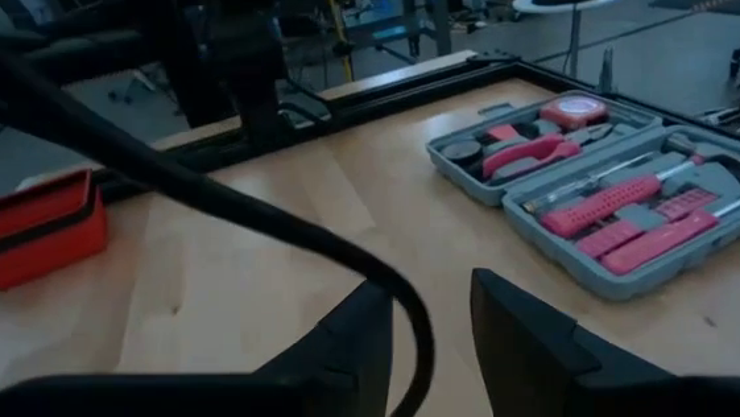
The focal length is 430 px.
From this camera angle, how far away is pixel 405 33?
9.927 feet

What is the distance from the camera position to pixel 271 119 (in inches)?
21.82

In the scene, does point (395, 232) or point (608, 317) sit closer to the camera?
point (608, 317)

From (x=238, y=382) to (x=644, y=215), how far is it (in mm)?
339

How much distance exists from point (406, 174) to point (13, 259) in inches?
14.87

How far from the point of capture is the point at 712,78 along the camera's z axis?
2300mm

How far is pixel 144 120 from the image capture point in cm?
328.1

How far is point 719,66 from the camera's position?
2.411m

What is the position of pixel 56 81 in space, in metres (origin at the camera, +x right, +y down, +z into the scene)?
(-0.585, -0.237, 0.824)

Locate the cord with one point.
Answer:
[231, 198]

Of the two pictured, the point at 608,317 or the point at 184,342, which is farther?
the point at 184,342

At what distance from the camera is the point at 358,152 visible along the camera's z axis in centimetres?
51.7

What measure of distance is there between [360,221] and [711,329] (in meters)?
0.269

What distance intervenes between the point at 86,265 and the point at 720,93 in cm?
280.6

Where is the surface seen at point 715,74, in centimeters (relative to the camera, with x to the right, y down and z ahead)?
(197.2, -76.5, 232.7)

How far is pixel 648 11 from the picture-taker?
3.549 meters

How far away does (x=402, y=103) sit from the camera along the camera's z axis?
1.957ft
